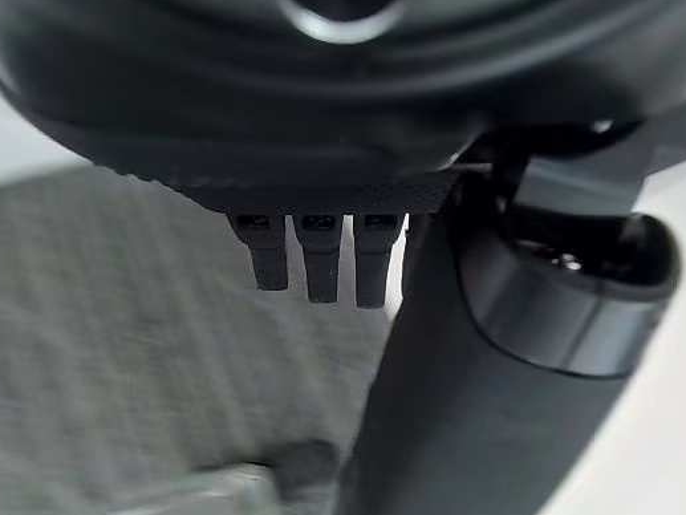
Of point <435, 513> and point <250, 206>, the one with the larger depth is point <250, 206>.
Between point <157, 209> and point <263, 226>, the one lying at greater depth is point <157, 209>.
From where the picture was taken, point <433, 370> is about 6.4 cm away.
